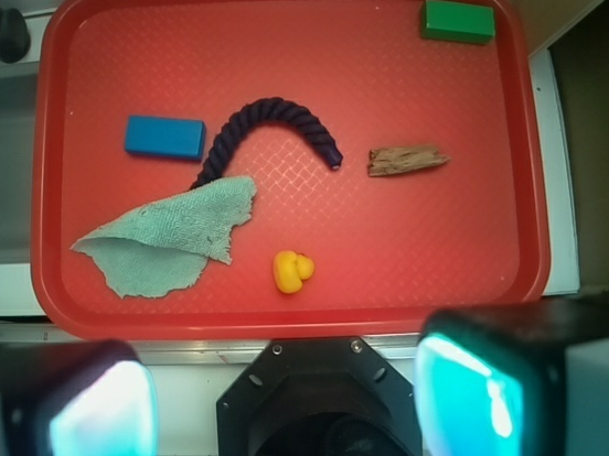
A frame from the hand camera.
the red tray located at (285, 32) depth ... 0.322 m
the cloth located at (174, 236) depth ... 0.288 m
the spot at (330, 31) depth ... 0.325 m
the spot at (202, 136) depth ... 0.302 m
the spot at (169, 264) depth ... 0.293 m
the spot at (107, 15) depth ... 0.316 m
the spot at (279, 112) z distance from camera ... 0.304 m
